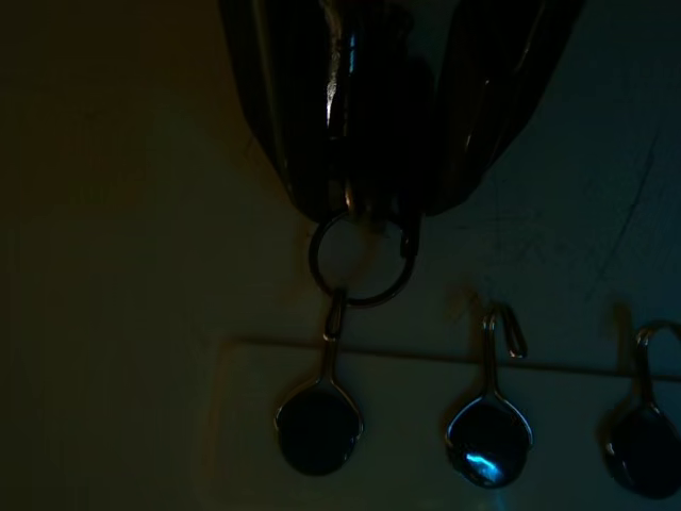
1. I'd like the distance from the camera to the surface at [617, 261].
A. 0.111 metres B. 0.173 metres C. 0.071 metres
A
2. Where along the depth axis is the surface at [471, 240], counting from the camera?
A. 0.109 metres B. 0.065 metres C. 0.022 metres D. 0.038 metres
A
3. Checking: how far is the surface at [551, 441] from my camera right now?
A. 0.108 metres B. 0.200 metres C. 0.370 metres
A
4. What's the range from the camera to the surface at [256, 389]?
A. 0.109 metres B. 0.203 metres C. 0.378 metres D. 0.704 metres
A
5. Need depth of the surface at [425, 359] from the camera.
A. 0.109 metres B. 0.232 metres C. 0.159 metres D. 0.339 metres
A
